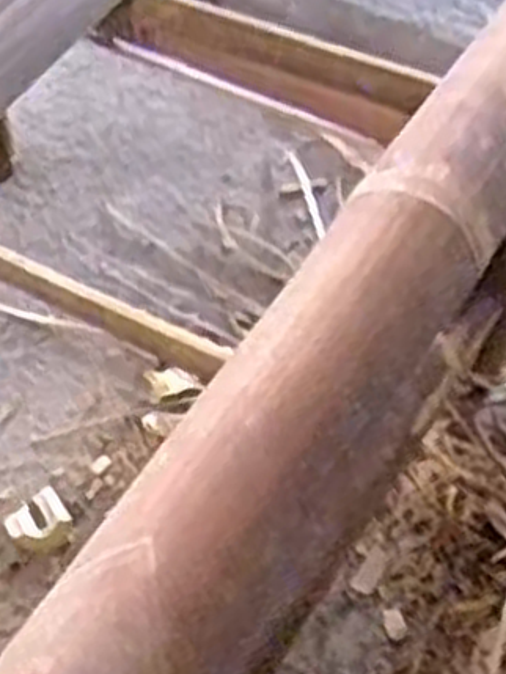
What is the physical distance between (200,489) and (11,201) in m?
0.68

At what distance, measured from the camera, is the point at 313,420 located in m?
0.55

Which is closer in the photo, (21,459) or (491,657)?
(491,657)

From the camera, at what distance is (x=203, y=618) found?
499mm

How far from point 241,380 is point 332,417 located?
4.7cm

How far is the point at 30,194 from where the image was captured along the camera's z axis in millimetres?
1141

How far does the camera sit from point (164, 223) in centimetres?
112.1

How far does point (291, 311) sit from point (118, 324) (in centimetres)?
10.1

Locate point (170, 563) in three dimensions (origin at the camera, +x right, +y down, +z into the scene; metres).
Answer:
(-0.035, 0.096, 0.495)

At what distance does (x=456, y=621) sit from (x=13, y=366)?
1.406ft

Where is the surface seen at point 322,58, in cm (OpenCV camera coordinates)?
(4.2, -16.9, 75.4)

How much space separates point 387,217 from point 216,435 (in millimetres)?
150

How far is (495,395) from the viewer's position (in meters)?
0.94

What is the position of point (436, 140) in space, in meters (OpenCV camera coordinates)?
(0.095, -0.102, 0.647)

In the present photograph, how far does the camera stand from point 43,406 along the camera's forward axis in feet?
3.24

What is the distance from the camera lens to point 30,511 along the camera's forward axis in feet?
3.00

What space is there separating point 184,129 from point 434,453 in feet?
1.48

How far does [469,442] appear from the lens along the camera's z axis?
91.3cm

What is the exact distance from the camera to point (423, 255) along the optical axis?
0.60 meters
